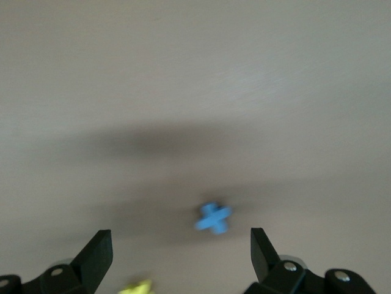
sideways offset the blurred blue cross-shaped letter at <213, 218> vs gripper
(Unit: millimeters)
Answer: right by 26 mm
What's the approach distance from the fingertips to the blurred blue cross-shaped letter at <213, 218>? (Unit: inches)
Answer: 1.8 in
